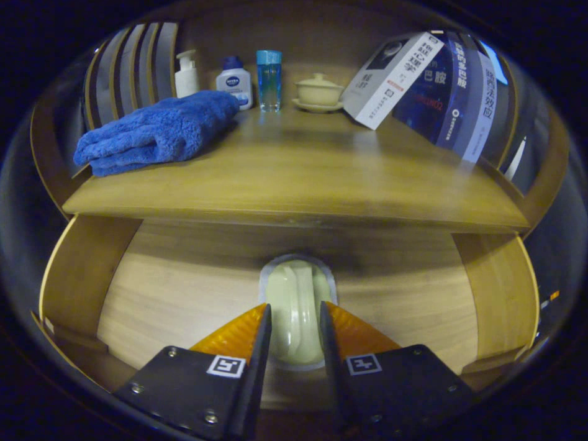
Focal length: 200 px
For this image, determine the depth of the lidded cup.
Its depth is about 24.2cm.
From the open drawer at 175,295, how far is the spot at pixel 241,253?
roughly 9.9cm
